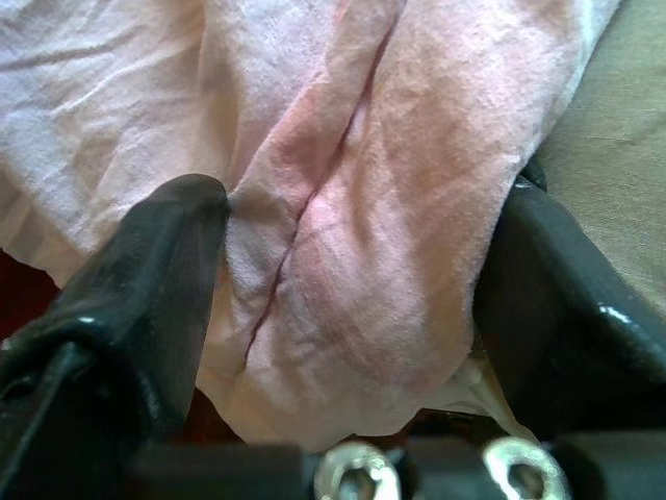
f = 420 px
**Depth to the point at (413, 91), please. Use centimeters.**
~7.5 cm

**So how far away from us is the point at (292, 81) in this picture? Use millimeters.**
~87 mm

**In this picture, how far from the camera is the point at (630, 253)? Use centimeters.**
~7.8 cm

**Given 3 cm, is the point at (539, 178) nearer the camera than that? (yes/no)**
No

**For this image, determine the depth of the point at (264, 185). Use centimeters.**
~8.9 cm

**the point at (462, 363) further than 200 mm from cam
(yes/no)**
No

